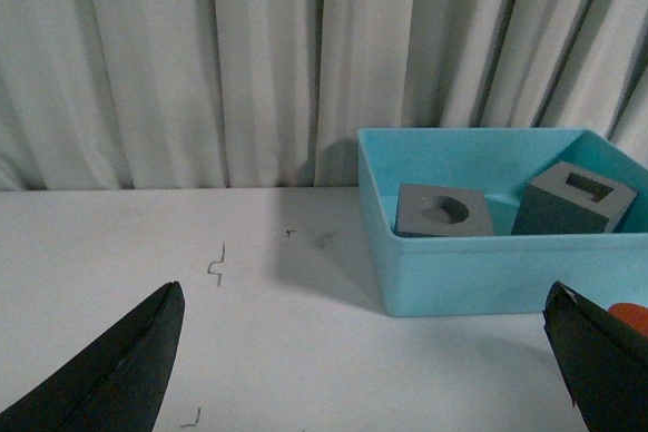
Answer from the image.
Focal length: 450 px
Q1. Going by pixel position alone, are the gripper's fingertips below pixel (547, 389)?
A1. No.

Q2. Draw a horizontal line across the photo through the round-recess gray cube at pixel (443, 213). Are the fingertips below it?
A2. Yes.

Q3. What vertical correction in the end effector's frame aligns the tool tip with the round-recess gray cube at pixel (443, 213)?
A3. Move the gripper 18.1 centimetres down.

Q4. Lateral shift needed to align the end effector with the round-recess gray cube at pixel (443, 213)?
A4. Approximately 12.6 centimetres right.

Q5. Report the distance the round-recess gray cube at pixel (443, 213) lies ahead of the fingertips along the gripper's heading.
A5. Looks like 31.5 centimetres.

